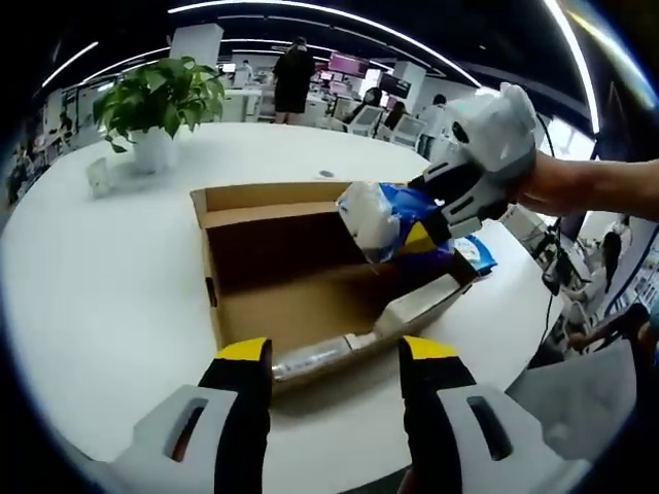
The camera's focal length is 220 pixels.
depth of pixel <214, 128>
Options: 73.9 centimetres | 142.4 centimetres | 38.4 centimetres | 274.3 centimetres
73.9 centimetres
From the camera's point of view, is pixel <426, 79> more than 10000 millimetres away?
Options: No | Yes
No
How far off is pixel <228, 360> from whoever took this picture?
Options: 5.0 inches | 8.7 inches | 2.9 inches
2.9 inches
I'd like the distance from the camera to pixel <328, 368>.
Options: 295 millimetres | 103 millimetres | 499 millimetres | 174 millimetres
174 millimetres
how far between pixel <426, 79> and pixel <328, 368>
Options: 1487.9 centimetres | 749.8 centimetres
749.8 centimetres
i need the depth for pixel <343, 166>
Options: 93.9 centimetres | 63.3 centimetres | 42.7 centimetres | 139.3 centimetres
63.3 centimetres
